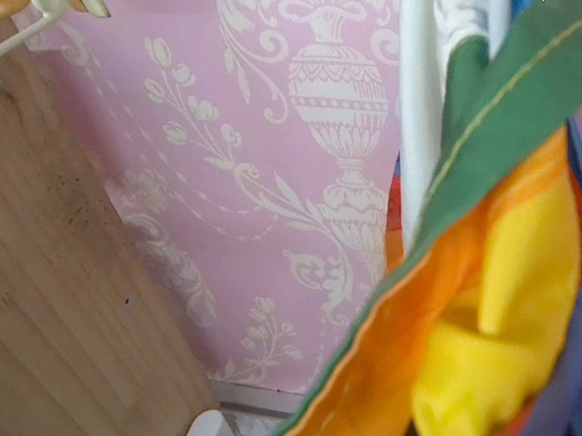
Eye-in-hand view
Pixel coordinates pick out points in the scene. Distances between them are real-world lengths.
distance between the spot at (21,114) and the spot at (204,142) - 0.124 m.
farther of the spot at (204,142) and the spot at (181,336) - The spot at (181,336).
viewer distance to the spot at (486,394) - 0.070 m.
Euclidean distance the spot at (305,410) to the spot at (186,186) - 0.487 m.
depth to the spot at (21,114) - 0.487 m.
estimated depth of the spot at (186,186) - 0.574 m.
